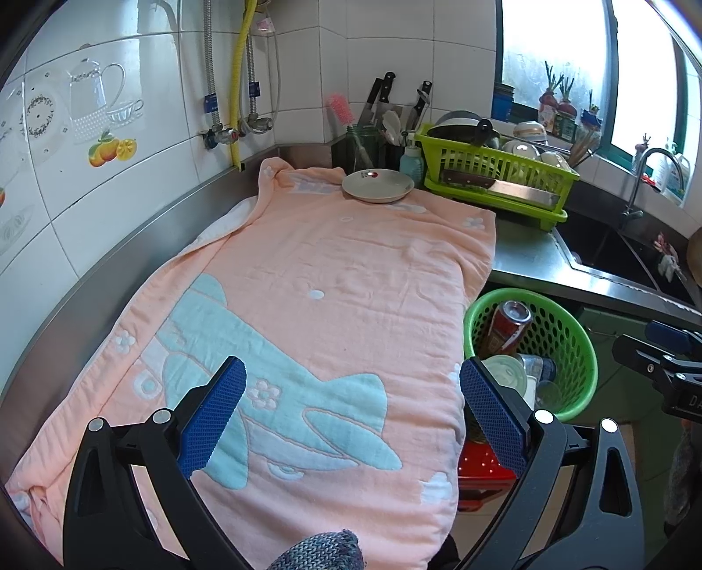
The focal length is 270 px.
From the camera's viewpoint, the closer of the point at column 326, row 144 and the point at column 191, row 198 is the point at column 191, row 198.
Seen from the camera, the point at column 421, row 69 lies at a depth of 63.7 centimetres.
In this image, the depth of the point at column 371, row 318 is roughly 36.1 centimetres.
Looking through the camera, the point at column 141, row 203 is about 35.6 centimetres away.
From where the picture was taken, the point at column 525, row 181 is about 51.8 centimetres away.
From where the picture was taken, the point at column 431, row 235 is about 50.6 centimetres away.
